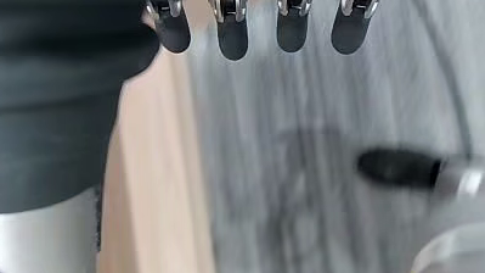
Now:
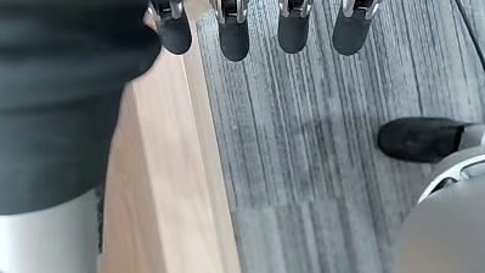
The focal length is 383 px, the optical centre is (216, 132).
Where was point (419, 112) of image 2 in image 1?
[401, 139]
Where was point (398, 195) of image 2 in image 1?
[376, 220]
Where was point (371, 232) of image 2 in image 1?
[347, 252]
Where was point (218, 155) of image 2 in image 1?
[202, 166]
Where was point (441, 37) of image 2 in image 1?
[426, 69]
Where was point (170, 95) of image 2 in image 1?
[159, 104]
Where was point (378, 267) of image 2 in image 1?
out of view
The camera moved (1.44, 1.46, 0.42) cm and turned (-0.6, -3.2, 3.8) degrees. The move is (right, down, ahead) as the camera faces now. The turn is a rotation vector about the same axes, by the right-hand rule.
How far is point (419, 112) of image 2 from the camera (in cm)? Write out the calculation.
Match in image 1: (401, 139)
Lens distortion: small
Without the rotation = (401, 139) rotated by (0.6, 3.2, -3.8) degrees = (428, 122)
Parallax in y = 122 - 112 = 10 px
Pixels from centre = 122 - 132 = -10 px
Depth = (focal length * move down - pixels from centre * move ahead) / parallax = (383 * 1.46 - (-10) * 0.42) / 10 = (559.18 - (-4.2)) / 10 = 563.38 / 10 = 56.3 cm
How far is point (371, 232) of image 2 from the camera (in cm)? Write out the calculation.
Match in image 1: (347, 252)
Lens distortion: small
Without the rotation = (347, 252) rotated by (0.6, 3.2, -3.8) degrees = (379, 240)
Parallax in x = 379 - 371 = 8 px, too small to triangulate
Estimated depth: about 60.3 cm
